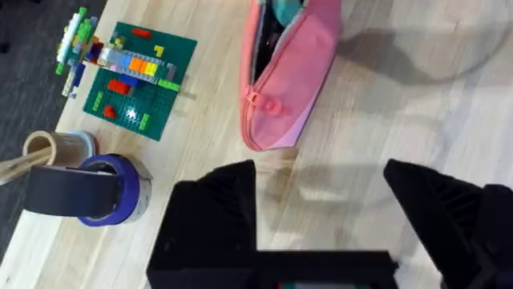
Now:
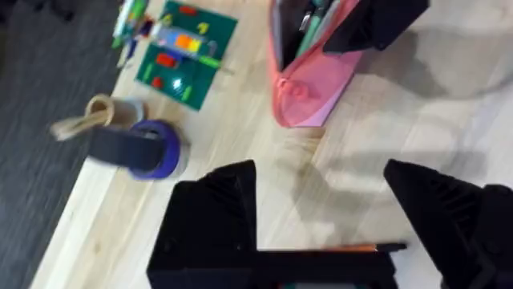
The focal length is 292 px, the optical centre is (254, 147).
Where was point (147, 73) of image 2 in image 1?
[97, 103]
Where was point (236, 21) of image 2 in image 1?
[195, 41]
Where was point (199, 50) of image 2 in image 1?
[156, 74]
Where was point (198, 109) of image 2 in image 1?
[158, 139]
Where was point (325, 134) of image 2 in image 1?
[298, 154]
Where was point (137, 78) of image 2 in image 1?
[85, 109]
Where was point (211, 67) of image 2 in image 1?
[170, 90]
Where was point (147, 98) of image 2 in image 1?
[98, 131]
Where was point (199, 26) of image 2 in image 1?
[155, 48]
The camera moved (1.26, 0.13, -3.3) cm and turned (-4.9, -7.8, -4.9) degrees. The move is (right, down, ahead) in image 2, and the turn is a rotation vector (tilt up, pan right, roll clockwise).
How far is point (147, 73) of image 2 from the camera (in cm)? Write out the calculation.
Match in image 1: (97, 103)
Lens distortion: small
With the camera's turn undone = (97, 103) rotated by (4.9, 7.8, 4.9) degrees = (148, 69)
Shift in y = 69 - 73 = -4 px, too small to triangulate
Estimated depth ~ 52.6 cm
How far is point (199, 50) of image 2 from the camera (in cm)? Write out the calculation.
Match in image 1: (156, 74)
Lens distortion: small
With the camera's turn undone = (156, 74) rotated by (4.9, 7.8, 4.9) degrees = (204, 43)
Shift in y = 43 - 50 = -7 px, too small to triangulate
Estimated depth ~ 41.6 cm
